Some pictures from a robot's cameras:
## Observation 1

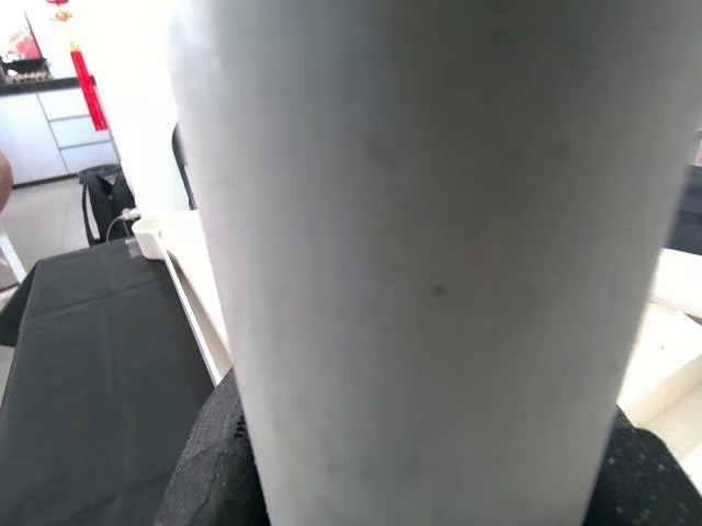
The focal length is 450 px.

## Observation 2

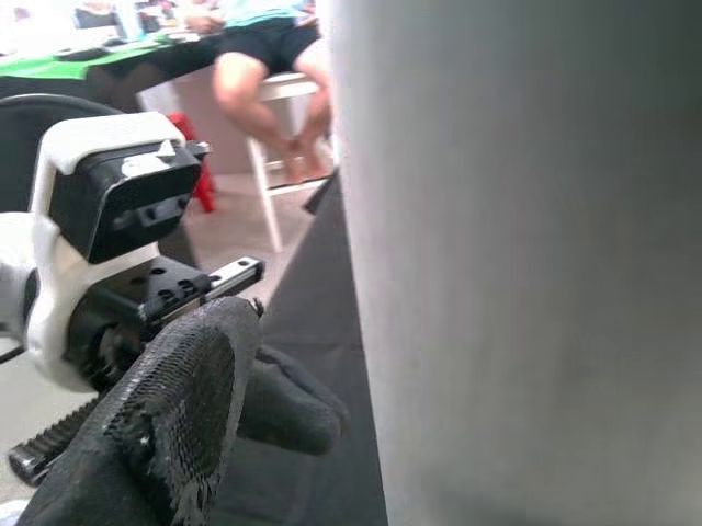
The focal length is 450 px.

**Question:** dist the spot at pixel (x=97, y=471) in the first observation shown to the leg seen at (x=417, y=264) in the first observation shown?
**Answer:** Roughly 297mm.

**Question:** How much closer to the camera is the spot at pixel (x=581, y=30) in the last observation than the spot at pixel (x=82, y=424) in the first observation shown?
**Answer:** 232mm.

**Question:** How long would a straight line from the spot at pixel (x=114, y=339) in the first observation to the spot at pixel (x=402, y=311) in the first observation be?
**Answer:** Roughly 402mm.

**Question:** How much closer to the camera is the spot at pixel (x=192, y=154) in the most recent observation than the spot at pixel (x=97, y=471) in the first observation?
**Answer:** 106mm.

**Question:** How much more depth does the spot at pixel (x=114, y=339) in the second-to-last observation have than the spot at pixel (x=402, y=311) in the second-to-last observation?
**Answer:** Roughly 337mm.

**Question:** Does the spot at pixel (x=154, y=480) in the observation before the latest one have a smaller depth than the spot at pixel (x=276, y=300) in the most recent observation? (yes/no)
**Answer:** Yes.

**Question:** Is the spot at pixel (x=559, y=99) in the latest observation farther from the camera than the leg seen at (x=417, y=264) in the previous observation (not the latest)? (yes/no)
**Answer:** Yes.

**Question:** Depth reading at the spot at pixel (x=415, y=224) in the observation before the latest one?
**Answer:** Roughly 41mm.

